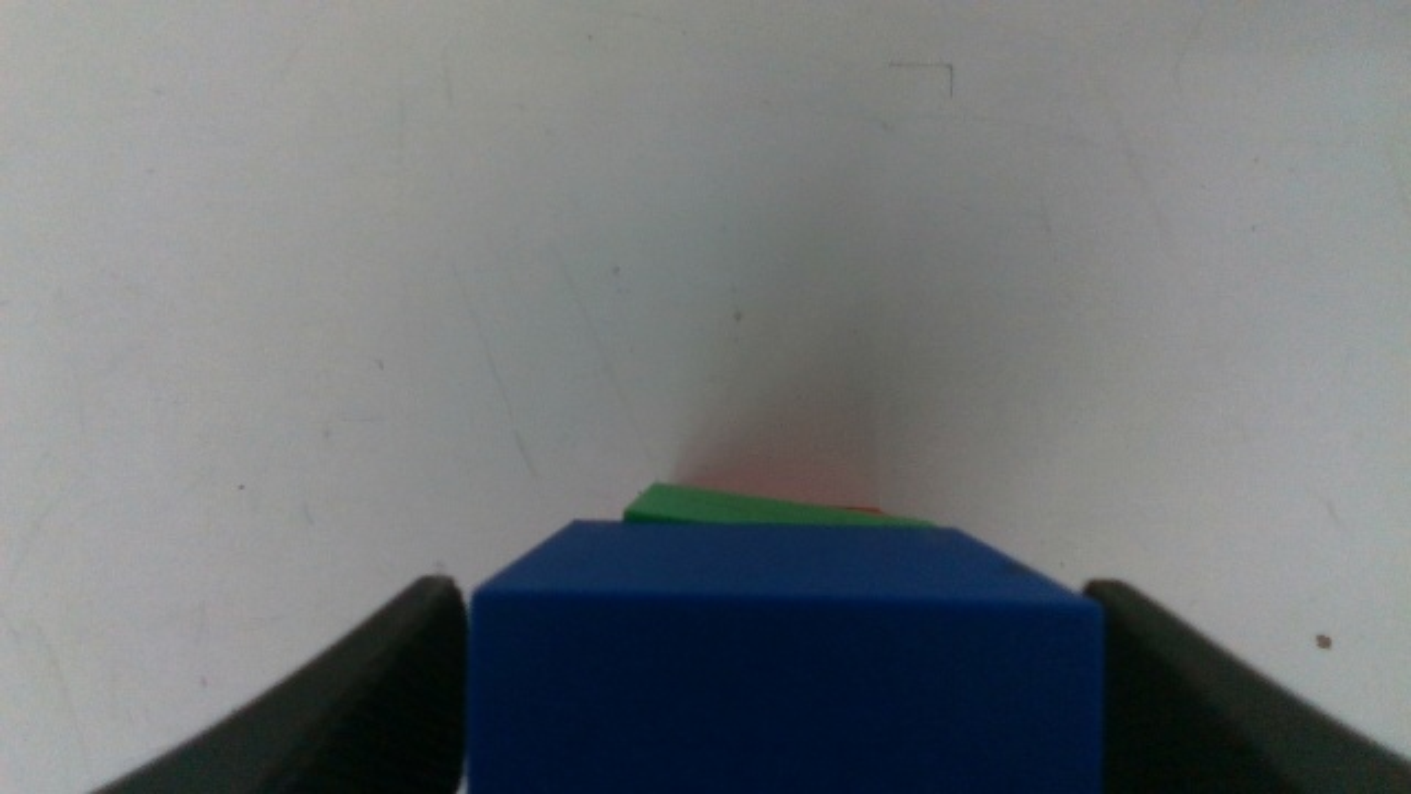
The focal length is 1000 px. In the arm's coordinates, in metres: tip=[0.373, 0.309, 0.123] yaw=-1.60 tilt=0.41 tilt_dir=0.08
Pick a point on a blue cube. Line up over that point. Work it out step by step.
Blue cube: pixel (783, 662)
Going straight down, the gripper lands at: (761, 661)
Error right in the image ≈ 0.002 m
Error up in the image ≈ 0.003 m
Image right, in the arm's axes = (cos(yaw), sin(yaw)) = (cos(-1.60), sin(-1.60)) = (-0.029, -1.000)
Image up, in the arm's axes = (-sin(yaw), cos(yaw)) = (1.000, -0.029)
Move = error right × image right + error up × image up = 0.002 × (-0.029, -1.000) + 0.003 × (1.000, -0.029) = (0.003, -0.002) m
Target = tip + move = (0.373, 0.309) + (0.003, -0.002) = (0.376, 0.307) m
Distance to move = √(0.003² + (-0.002)²) = 0.004 m
Lined up before the move (within 0.02 m)? 0.004 < 0.02, so yes
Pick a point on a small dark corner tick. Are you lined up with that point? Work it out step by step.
Small dark corner tick: pixel (951, 67)
Going straight down, the gripper lands at: (761, 661)
Error right in the image ≈ 0.046 m
Error up in the image ≈ 0.116 m
Image right, in the arm's axes = (cos(yaw), sin(yaw)) = (cos(-1.60), sin(-1.60)) = (-0.029, -1.000)
Image up, in the arm's axes = (-sin(yaw), cos(yaw)) = (1.000, -0.029)
Move = error right × image right + error up × image up = 0.046 × (-0.029, -1.000) + 0.116 × (1.000, -0.029) = (0.115, -0.049) m
Target = tip + move = (0.373, 0.309) + (0.115, -0.049) = (0.488, 0.260) m
Distance to move = √(0.115² + (-0.049)²) = 0.125 m
Lined up (within 0.02 m)? 0.125 ≥ 0.02, so no
